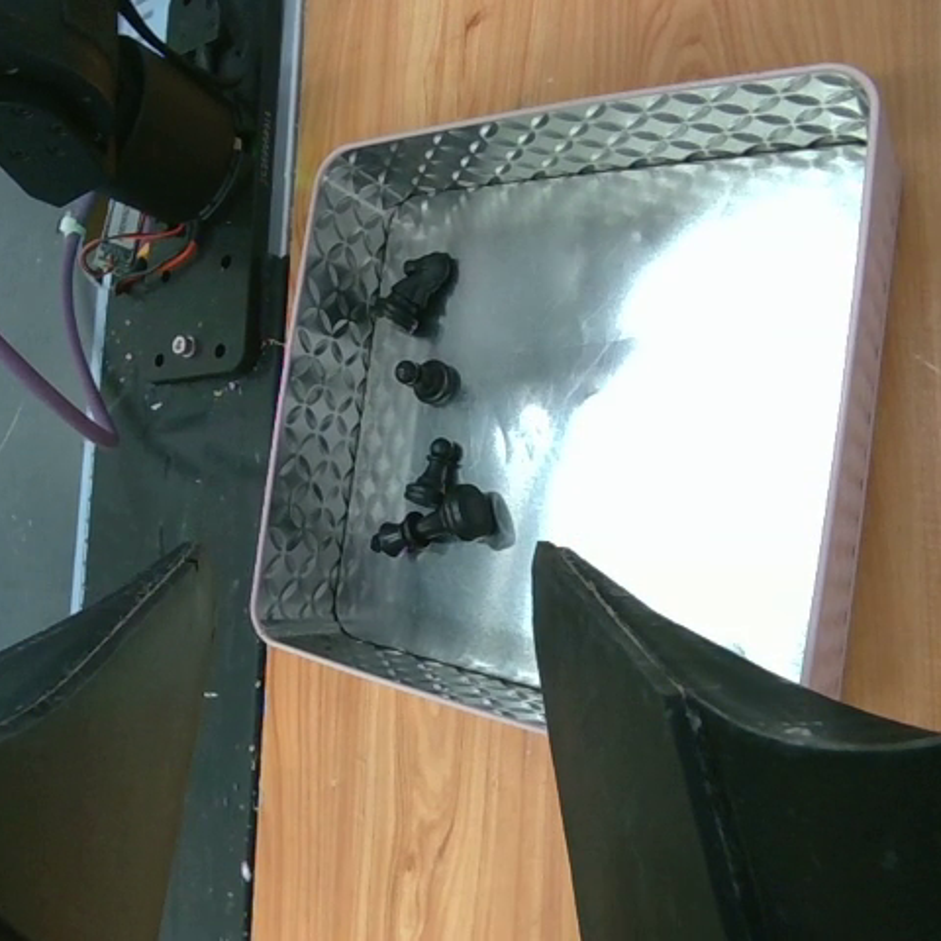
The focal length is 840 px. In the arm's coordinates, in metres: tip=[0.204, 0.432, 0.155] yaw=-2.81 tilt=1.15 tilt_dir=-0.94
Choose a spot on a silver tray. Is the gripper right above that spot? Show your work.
Silver tray: pixel (589, 118)
Where the gripper would land: (606, 588)
Offset right in the image ≈ 0.016 m (measured in the arm's xy plane; from this camera angle, the point appears left of the landing spot)
Offset up in the image ≈ 0.134 m
Image right, in the arm's axes = (cos(yaw), sin(yaw)) = (cos(-2.81), sin(-2.81)) = (-0.946, -0.326)
Image up, in the arm's axes = (-sin(yaw), cos(yaw)) = (0.326, -0.946)
Move = offset right × image right + offset up × image up = 0.016 × (-0.946, -0.326) + 0.134 × (0.326, -0.946) = (0.029, -0.132) m
Target = tip + move = (0.204, 0.432) + (0.029, -0.132) = (0.233, 0.300) m
Distance to move = √(0.029² + (-0.132)²) = 0.135 m
Lined up (within 0.02 m)? 0.135 ≥ 0.02, so no
